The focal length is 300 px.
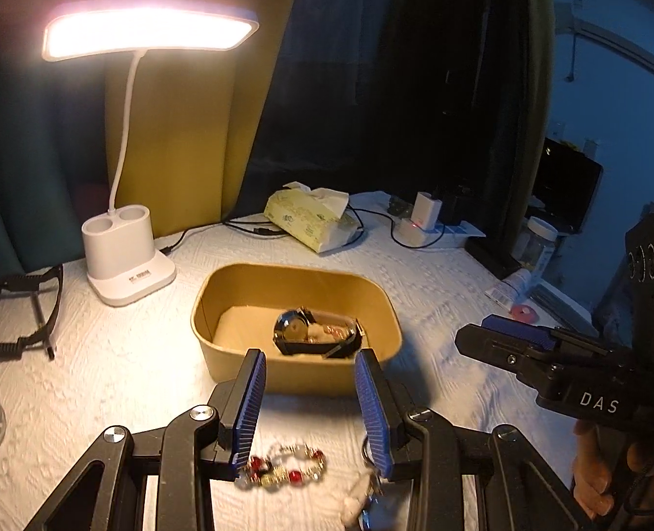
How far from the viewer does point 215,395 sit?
3.35 inches

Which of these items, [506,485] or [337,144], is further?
[337,144]

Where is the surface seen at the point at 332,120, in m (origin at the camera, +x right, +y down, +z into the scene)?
(0.015, -0.329, 0.628)

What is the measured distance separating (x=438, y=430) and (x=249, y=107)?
424mm

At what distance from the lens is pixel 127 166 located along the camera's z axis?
0.306m

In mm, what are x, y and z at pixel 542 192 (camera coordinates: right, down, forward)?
(1216, -421, 1337)

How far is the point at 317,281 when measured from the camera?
29.5cm

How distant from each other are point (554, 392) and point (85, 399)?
306 millimetres

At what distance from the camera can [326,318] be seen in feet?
0.866

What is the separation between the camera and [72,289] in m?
0.260

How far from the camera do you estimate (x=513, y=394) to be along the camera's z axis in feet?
0.841

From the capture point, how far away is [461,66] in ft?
2.696

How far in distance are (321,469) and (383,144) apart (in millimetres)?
777

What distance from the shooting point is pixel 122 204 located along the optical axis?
1.081ft

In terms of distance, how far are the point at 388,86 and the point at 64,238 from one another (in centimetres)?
81.7

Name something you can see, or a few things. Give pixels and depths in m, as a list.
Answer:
- lit white desk lamp (128, 266): 0.297 m
- black watch (309, 332): 0.250 m
- pale charm (352, 508): 0.139 m
- tan box (221, 349): 0.184 m
- tissue pack (309, 220): 0.410 m

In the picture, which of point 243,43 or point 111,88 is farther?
point 243,43

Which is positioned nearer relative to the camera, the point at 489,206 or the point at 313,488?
the point at 313,488
